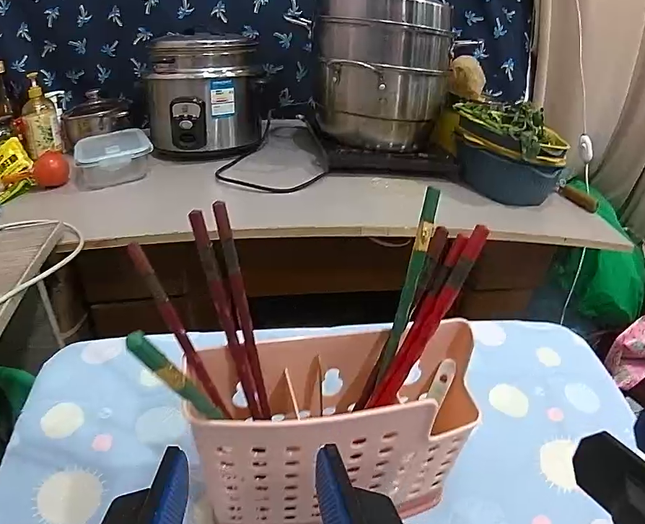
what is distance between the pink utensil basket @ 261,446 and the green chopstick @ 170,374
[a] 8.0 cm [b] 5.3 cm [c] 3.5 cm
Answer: [a] 8.0 cm
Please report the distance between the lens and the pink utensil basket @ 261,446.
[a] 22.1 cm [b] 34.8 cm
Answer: [a] 22.1 cm
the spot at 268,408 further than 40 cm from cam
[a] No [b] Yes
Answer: [a] No
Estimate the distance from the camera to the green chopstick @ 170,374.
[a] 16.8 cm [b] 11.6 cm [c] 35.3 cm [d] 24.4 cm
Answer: [a] 16.8 cm
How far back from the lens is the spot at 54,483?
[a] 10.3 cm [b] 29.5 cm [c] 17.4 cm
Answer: [b] 29.5 cm
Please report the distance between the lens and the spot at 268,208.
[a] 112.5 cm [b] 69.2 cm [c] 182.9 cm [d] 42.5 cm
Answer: [b] 69.2 cm
